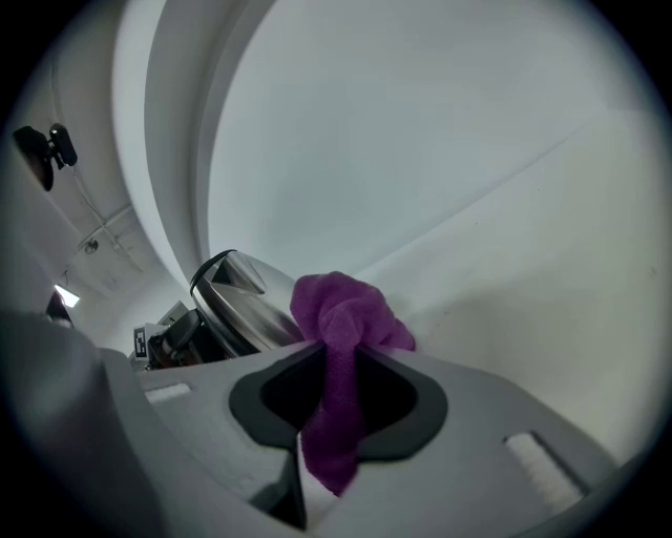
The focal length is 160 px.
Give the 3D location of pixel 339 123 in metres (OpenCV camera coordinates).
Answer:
(-0.002, -0.212, 0.194)

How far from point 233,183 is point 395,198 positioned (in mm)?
399

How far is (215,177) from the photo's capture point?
0.350 meters

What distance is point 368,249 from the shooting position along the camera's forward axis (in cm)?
35.9

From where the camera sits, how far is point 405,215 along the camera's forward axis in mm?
276

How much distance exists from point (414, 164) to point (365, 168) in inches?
3.04

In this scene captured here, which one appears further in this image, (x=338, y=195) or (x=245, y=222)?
(x=245, y=222)

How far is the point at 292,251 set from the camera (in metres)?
0.445

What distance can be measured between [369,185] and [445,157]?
0.131 m

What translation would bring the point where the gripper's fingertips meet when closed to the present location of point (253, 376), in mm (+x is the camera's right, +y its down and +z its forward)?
(-32, -3, -50)

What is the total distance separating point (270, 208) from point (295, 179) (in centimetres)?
11.8

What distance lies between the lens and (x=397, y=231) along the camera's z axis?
0.999 ft

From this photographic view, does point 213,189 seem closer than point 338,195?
No

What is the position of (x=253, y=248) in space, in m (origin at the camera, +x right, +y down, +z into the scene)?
(-0.305, -0.052, 0.511)

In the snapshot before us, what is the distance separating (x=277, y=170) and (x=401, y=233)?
28.2 cm

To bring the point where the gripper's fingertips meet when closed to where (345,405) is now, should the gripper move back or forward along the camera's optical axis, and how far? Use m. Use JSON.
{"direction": "back", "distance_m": 0.022}

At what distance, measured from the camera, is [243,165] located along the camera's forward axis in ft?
0.981

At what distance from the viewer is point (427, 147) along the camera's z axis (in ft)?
0.602

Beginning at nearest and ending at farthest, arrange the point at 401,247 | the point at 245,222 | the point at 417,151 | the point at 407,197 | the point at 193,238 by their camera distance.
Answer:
the point at 417,151 → the point at 407,197 → the point at 401,247 → the point at 245,222 → the point at 193,238

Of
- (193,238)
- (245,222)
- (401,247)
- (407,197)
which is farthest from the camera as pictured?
(193,238)

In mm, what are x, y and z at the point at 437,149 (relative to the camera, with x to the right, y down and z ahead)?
(140, -165, 180)

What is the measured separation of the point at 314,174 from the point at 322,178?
0.017 m

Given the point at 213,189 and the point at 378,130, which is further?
the point at 213,189

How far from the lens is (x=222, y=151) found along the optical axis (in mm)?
289

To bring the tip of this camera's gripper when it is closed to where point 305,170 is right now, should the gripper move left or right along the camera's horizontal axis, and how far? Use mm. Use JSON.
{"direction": "left", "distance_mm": 60}

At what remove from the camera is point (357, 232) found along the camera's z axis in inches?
13.24

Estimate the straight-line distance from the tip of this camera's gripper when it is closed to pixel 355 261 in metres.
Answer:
0.294
